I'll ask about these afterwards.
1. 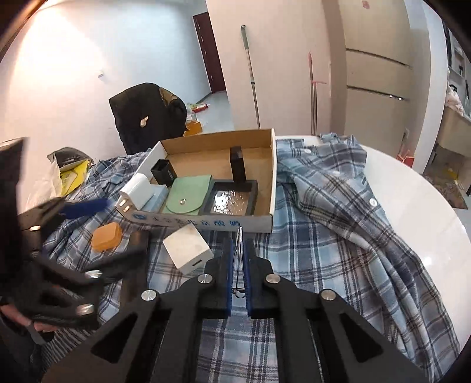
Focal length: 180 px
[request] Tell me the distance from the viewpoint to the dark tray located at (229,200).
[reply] 25.4 centimeters.
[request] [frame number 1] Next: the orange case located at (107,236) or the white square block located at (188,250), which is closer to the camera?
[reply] The white square block.
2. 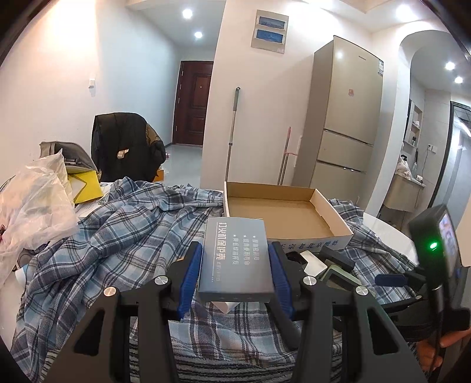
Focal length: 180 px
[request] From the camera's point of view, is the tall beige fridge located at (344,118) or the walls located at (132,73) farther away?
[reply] The walls.
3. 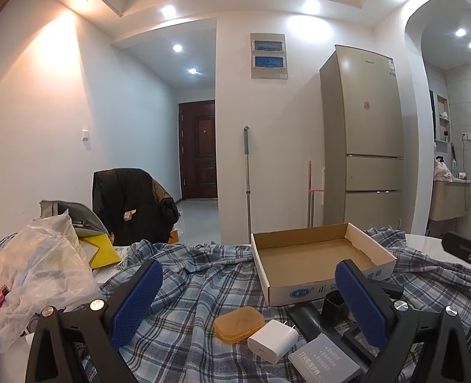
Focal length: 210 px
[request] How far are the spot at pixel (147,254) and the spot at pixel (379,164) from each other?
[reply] 148.3 centimeters.
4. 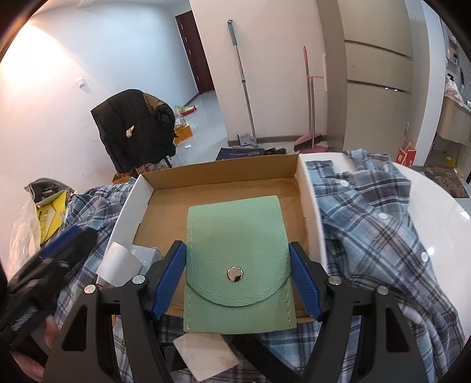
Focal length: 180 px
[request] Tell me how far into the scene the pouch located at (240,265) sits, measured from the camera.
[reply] 10.7 centimeters.
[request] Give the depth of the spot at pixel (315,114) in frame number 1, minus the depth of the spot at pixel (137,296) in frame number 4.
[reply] 116.2 centimeters.
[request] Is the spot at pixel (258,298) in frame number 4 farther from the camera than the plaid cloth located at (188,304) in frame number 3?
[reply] No.
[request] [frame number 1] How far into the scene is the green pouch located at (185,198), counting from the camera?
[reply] 27.4 centimeters.
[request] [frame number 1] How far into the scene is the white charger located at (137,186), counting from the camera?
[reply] 23.4 centimeters.
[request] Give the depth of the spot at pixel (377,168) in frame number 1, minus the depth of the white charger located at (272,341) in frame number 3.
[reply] 7.8 centimeters.
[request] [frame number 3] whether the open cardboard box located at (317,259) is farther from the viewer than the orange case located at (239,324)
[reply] Yes.
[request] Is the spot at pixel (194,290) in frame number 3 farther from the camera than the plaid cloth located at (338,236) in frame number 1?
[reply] Yes.
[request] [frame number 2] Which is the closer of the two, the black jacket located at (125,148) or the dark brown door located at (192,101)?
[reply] The black jacket.
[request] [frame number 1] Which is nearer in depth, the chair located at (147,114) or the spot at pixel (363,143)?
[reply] The spot at pixel (363,143).
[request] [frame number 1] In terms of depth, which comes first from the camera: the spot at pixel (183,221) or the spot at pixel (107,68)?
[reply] The spot at pixel (183,221).
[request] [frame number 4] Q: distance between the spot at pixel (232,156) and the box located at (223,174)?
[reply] 138.5 centimeters.
